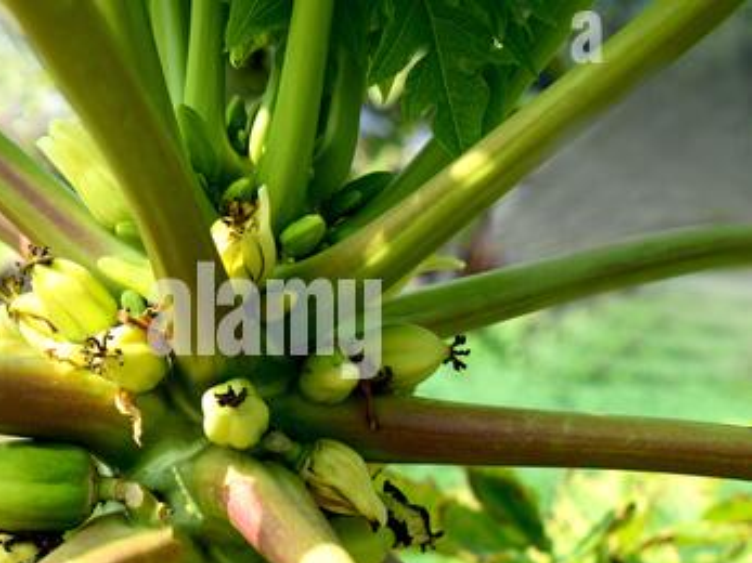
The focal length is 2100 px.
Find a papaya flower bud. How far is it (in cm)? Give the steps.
Position in the image: (245, 239)
Opposite edges: (245, 202), (250, 280)
Apparent span = √((250 − 245)² + (280 − 202)²) = 78 px
Real span ≈ 3.2 cm
Distance = focal length × real span ÷ apparent span = 2100 × 3.2 ÷ 78 = 86.2 cm
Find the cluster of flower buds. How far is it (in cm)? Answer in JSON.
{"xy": [74, 323], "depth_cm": 86.2}
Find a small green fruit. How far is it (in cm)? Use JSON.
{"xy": [27, 486], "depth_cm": 84.0}
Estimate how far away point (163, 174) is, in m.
0.77
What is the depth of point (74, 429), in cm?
85.5
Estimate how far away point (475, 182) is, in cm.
83.9
